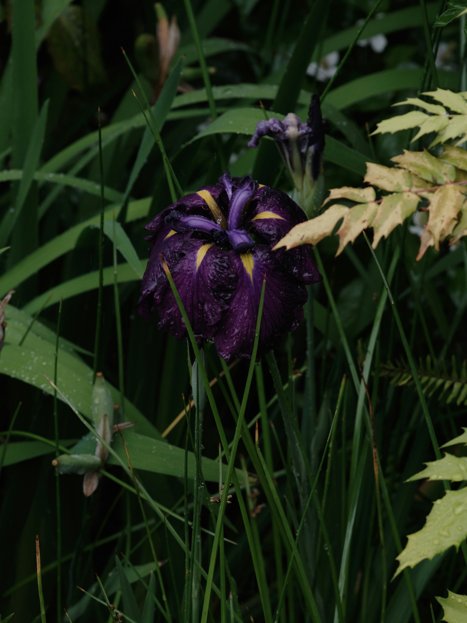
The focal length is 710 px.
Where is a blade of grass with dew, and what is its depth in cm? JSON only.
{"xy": [222, 437], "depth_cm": 44.3}
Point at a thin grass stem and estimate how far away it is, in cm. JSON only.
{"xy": [56, 471], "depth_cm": 58.2}
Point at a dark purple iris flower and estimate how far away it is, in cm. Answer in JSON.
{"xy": [228, 265], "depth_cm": 45.6}
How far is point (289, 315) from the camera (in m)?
0.46
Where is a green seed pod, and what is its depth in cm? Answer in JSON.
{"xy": [101, 402], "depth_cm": 56.6}
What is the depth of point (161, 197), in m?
0.67
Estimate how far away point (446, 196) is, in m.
0.44
